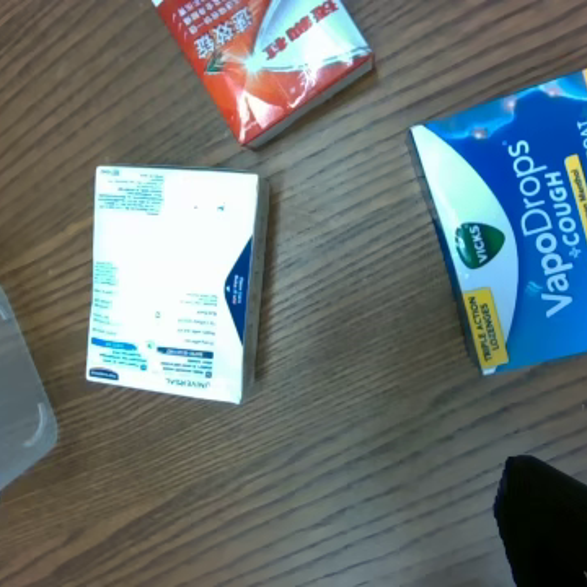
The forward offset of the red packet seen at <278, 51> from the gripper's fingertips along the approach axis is 18.5 centimetres.
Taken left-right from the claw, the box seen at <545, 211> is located 12.5 centimetres right.
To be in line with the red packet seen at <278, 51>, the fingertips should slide 1.6 centimetres right.
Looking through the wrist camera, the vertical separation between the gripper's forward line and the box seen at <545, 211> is 1.1 centimetres up.
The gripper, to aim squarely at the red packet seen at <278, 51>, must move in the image up.
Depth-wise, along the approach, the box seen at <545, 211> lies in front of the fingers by 13.9 centimetres.
